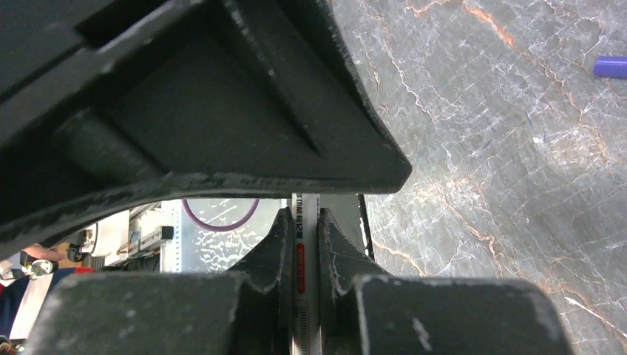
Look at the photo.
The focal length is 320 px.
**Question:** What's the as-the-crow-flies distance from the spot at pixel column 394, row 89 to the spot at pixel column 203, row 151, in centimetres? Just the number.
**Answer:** 29.0

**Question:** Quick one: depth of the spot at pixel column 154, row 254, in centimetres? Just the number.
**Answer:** 77.8

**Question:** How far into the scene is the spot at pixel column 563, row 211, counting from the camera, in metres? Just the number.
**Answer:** 0.215

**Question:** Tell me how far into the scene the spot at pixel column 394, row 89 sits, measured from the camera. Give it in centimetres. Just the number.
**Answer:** 32.7

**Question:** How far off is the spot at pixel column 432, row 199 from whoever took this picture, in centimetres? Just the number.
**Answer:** 28.3

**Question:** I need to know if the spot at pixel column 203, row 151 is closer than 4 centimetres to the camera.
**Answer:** no

